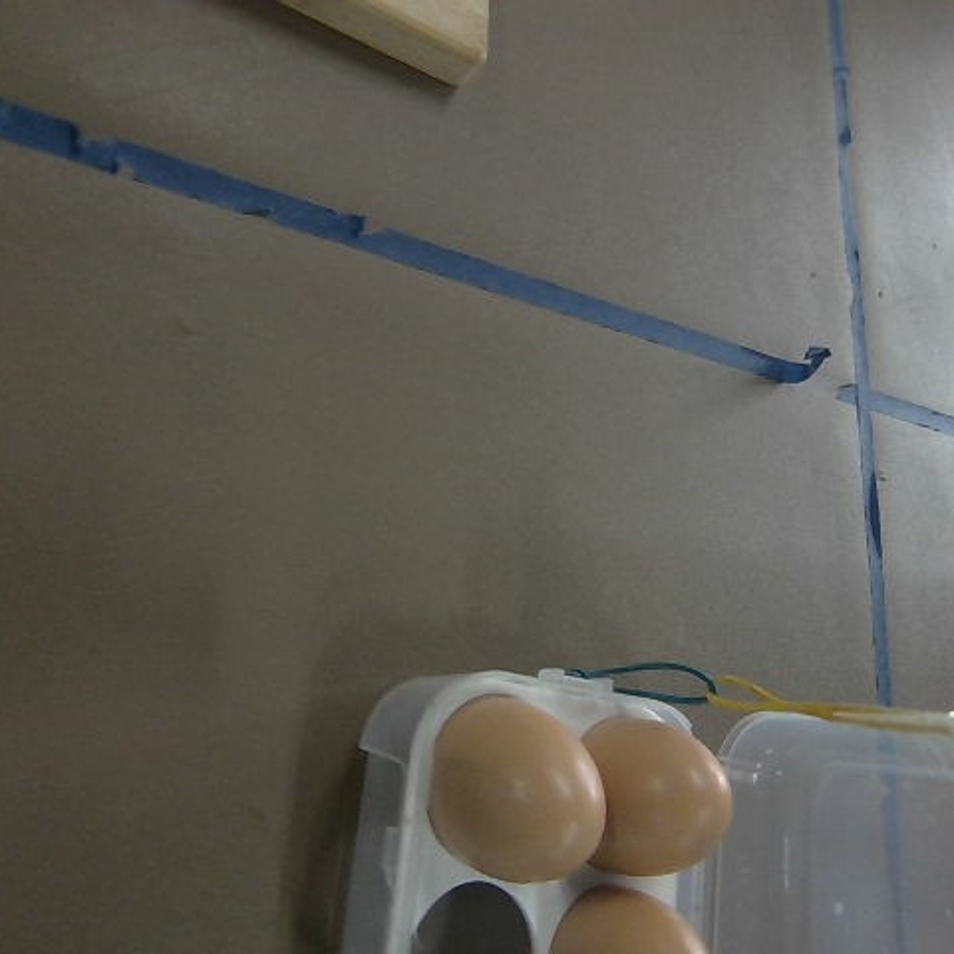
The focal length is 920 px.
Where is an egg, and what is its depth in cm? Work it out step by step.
Pixel: (515, 786)
Opposite edges: (517, 698), (517, 881)
Span in the image = 881 - 698 = 183 px
Real span ≈ 4.5 cm
Depth = focal length × real span / span in the image = 920 × 4.5 / 183 = 22.6 cm
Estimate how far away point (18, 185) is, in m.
0.226
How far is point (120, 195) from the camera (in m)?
0.241
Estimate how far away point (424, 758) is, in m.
0.237
